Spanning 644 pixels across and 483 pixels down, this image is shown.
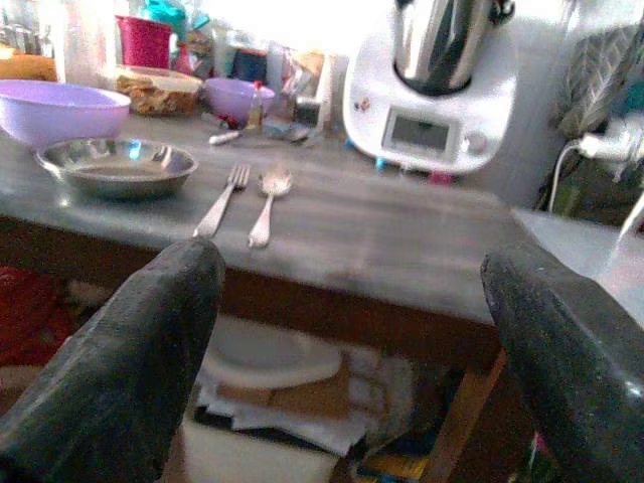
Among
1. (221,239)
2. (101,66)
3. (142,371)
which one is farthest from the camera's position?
(101,66)

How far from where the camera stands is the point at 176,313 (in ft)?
0.24

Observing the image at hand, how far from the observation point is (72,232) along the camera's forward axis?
340 millimetres

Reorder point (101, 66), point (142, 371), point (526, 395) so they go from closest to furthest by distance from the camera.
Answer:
point (142, 371) < point (526, 395) < point (101, 66)

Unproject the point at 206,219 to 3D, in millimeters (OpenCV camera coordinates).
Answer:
(-100, -12, 356)

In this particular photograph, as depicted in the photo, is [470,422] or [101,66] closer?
[470,422]

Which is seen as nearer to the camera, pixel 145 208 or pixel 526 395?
pixel 526 395

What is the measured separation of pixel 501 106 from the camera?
0.68 meters

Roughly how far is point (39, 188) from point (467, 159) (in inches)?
22.80

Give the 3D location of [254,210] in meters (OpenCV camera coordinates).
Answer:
(-0.065, -0.023, 0.399)

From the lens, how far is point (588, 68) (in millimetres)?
754

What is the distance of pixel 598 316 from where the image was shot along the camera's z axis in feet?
0.21

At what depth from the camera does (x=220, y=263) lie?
0.10 m

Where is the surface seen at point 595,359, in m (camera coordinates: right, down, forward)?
(0.042, 0.019, 0.061)

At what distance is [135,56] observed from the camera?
791 millimetres

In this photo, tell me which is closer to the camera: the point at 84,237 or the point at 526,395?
the point at 526,395

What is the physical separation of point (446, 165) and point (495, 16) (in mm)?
263

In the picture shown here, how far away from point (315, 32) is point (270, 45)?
10.3cm

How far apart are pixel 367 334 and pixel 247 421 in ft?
1.58

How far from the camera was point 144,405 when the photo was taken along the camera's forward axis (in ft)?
0.20

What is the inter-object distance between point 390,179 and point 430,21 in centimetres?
28.0

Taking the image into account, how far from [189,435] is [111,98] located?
0.60 metres

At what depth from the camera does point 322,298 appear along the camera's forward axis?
1.114 ft
